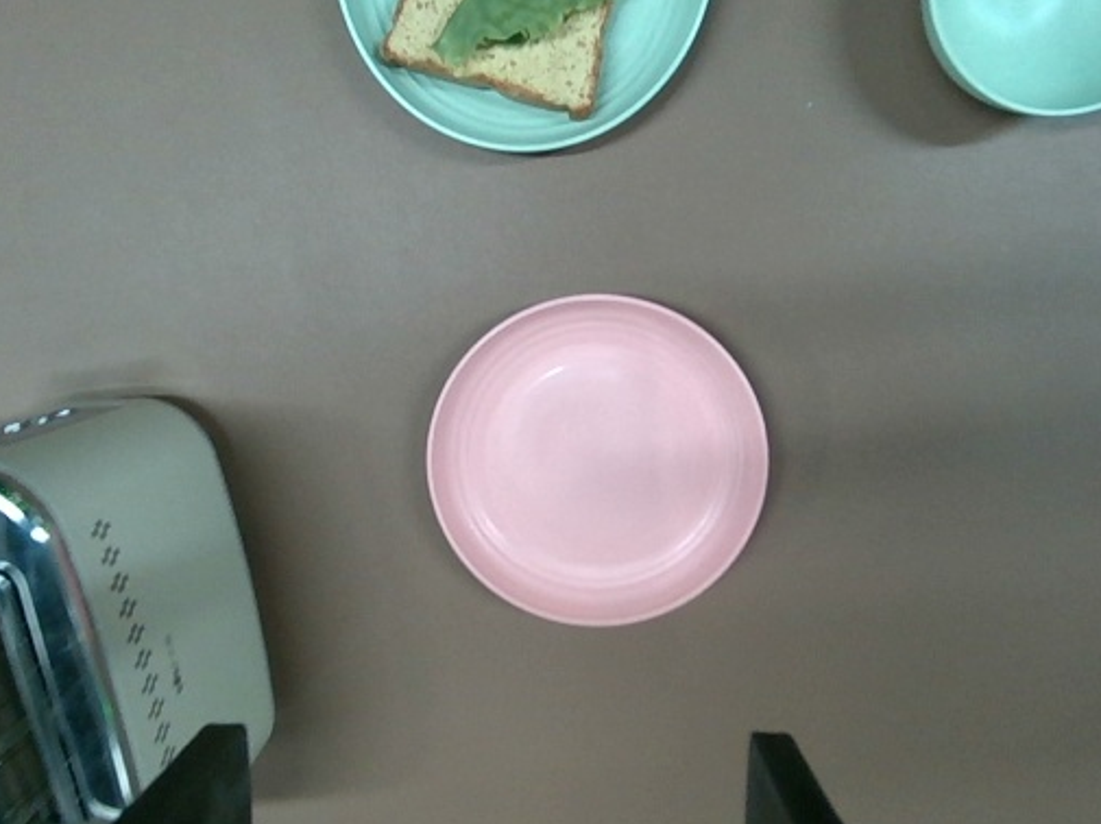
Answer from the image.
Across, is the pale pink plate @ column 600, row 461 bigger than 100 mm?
Yes.
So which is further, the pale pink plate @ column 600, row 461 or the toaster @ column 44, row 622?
The pale pink plate.
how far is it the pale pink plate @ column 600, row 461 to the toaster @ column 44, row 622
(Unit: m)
0.300 m.
